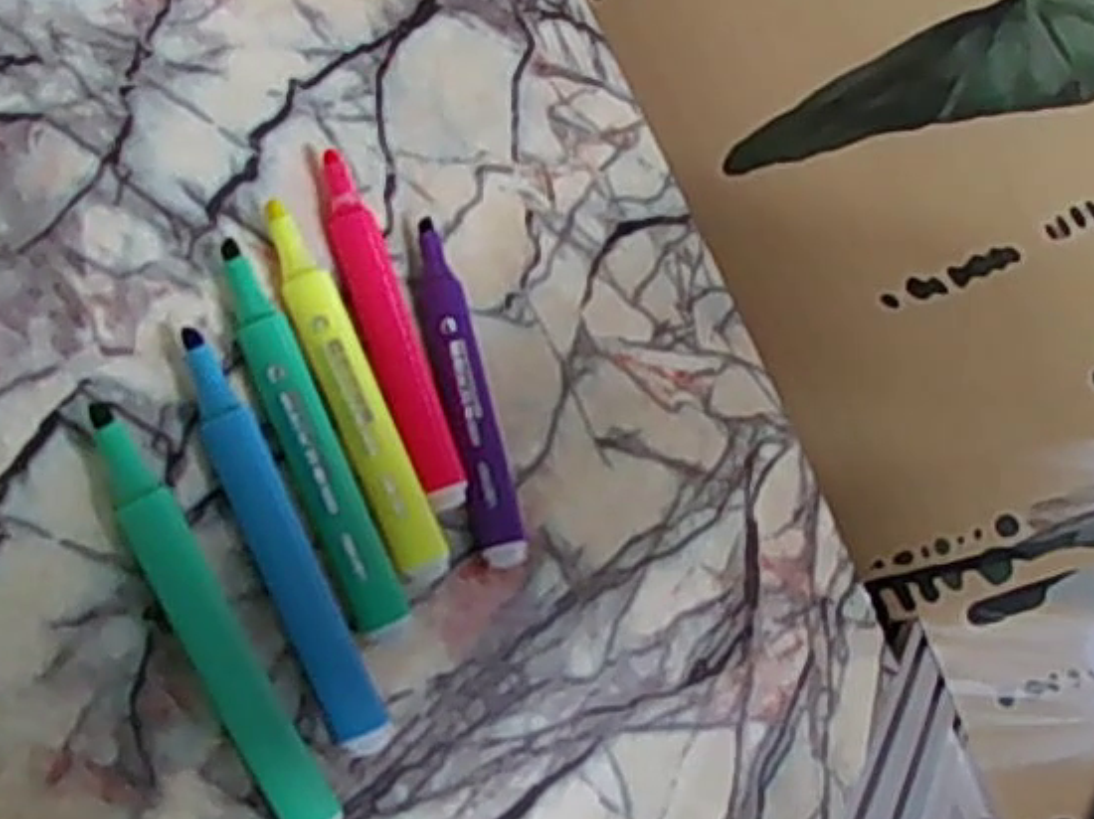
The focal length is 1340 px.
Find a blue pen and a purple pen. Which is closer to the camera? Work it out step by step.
Blue pen: at (231, 444), depth ≈ 33.9 cm
Purple pen: at (462, 388), depth ≈ 43.5 cm
Compare the depths: 33.9 < 43.5
Closer to the camera: blue pen
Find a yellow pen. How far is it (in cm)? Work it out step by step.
Pixel: (390, 493)
Edge pixels: (268, 204), (431, 580)
Apparent span = √((431 − 268)² + (580 − 204)²) = 410 px
Physical span ≈ 12.3 cm
Distance = focal length × physical span / apparent span = 1340 × 12.3 / 410 = 40.2 cm
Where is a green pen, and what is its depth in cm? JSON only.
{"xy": [152, 521], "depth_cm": 30.7}
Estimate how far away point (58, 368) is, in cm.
30.8
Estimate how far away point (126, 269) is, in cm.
33.8
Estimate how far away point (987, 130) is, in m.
0.666
